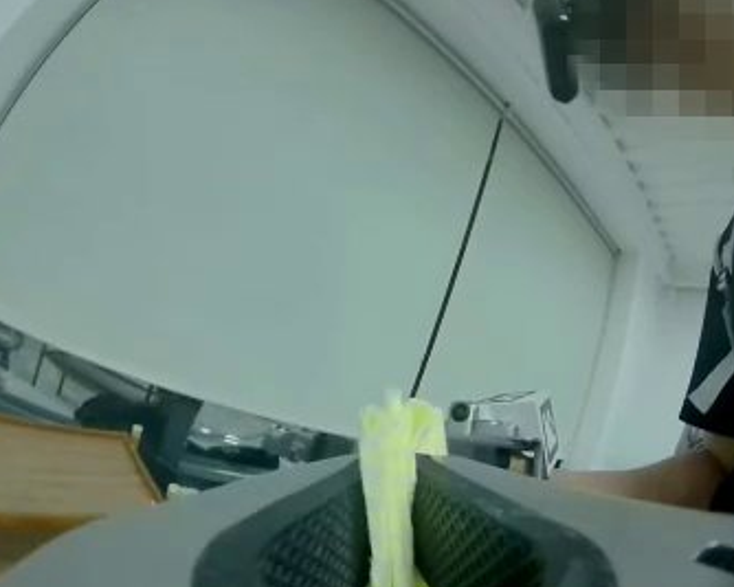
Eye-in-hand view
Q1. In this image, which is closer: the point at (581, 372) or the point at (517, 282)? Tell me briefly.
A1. the point at (517, 282)

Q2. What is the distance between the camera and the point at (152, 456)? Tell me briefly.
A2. Estimated at 0.90 metres.

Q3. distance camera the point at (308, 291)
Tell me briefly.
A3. Depth: 1.12 metres.

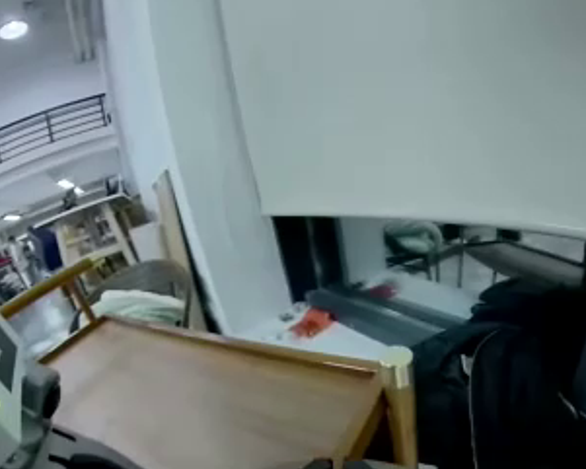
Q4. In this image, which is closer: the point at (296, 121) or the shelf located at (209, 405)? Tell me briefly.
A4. the shelf located at (209, 405)

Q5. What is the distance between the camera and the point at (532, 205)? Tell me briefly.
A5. Estimated at 0.28 metres.

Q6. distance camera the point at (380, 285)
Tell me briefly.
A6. Depth: 1.07 metres.

